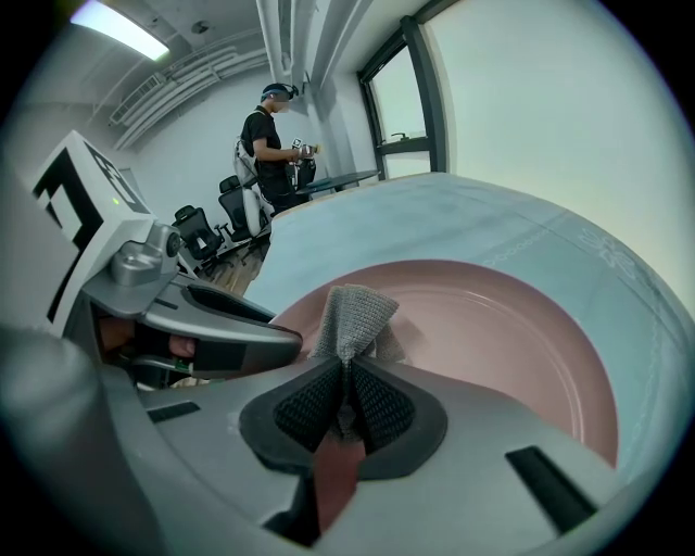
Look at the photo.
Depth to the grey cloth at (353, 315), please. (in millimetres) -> 116mm
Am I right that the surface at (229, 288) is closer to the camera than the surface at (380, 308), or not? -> no
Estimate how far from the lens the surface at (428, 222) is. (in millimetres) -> 273mm
